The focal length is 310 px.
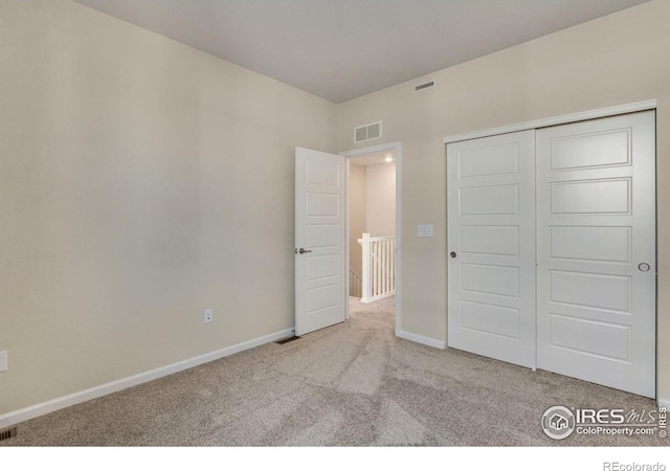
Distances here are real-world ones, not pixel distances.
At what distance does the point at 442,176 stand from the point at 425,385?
1931 millimetres

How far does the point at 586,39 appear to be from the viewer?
2361mm

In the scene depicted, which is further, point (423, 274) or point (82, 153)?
point (423, 274)

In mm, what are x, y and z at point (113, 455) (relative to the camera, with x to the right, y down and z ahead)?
(-1151, 1145, 1624)

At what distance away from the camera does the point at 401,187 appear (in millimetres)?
3408

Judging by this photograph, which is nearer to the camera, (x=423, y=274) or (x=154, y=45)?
(x=154, y=45)

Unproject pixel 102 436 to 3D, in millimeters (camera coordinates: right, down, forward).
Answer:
(-1327, 1148, 1780)

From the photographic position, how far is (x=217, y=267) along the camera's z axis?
2895mm

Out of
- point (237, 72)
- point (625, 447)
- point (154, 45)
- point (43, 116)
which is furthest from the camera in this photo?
point (237, 72)

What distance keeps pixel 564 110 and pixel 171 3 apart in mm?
3028

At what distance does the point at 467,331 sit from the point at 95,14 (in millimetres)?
3959

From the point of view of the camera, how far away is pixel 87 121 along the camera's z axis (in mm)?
2189

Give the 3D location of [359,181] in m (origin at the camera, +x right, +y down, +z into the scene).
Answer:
(0.51, -1.12, 6.52)

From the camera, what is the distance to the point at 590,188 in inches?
93.3

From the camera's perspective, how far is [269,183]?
331cm

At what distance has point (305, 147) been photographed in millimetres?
3645

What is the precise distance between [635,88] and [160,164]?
3.57 meters

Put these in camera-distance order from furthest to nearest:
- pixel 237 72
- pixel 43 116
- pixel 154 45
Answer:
1. pixel 237 72
2. pixel 154 45
3. pixel 43 116

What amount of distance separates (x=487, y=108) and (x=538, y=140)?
0.54m

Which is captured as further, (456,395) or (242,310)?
(242,310)

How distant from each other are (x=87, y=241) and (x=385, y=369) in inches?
97.4

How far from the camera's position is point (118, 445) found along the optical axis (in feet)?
5.60

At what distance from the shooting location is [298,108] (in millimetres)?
3570
